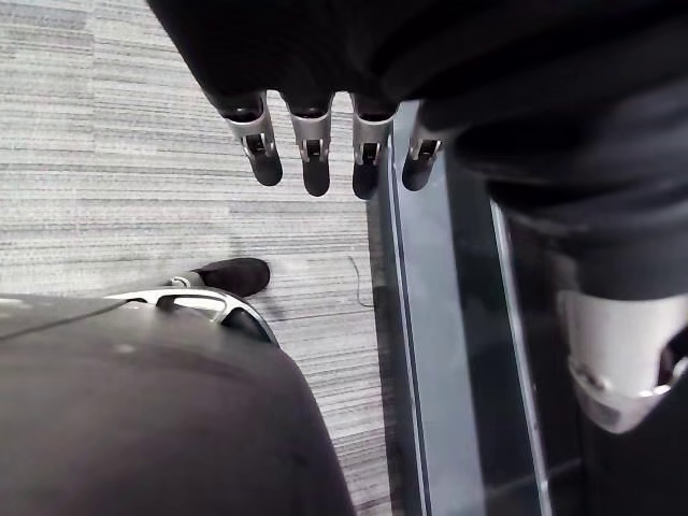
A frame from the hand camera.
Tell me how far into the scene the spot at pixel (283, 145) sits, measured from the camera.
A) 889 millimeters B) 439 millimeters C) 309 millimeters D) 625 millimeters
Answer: D
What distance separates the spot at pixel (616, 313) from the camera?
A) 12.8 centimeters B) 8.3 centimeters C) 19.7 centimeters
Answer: B
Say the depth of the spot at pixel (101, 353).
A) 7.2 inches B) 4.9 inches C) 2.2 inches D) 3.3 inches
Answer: B
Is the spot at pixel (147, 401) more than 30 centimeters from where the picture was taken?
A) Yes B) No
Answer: B
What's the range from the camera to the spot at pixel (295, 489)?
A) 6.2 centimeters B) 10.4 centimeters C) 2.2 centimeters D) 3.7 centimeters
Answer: B
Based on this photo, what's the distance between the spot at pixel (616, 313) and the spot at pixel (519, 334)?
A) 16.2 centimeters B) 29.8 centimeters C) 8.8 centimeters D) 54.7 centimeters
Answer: D
